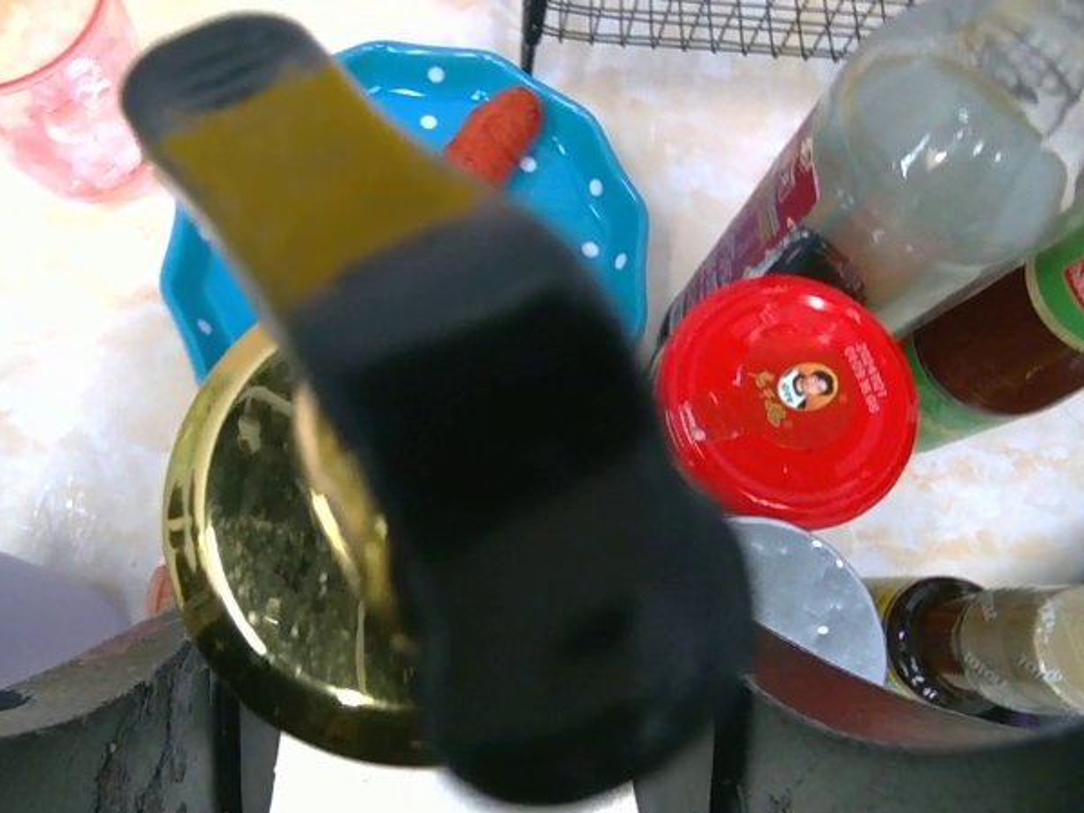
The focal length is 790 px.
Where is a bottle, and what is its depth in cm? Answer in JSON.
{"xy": [952, 154], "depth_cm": 16.6}
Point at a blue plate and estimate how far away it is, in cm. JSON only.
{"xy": [426, 82], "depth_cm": 34.6}
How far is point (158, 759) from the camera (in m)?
0.073
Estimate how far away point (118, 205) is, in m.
0.344
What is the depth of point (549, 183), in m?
0.342
